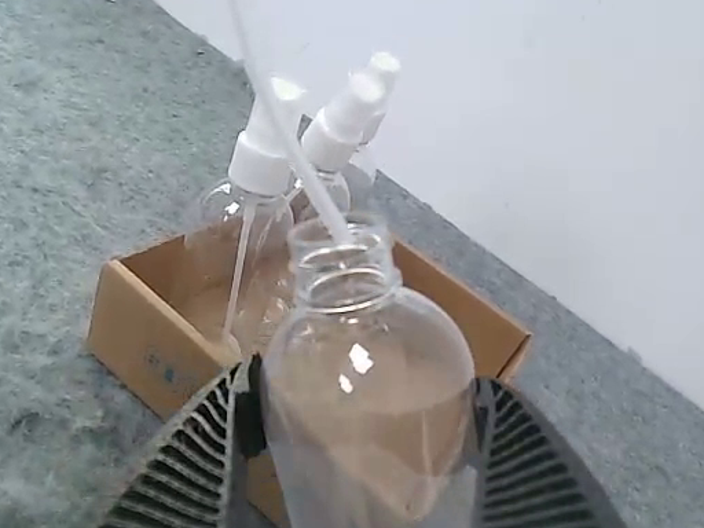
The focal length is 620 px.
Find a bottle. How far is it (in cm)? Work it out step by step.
Location: (367, 366)
Opposite edges: (263, 400), (470, 400)
Apparent span = 470 - 263 = 207 px
Actual span ≈ 4.0 cm
Distance from the camera = focal length · actual span / apparent span = 620 · 4.0 / 207 = 12.0 cm
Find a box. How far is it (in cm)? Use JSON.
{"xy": [142, 340], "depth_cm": 25.2}
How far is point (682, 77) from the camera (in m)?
0.40
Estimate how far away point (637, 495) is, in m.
0.35
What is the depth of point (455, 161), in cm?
49.8
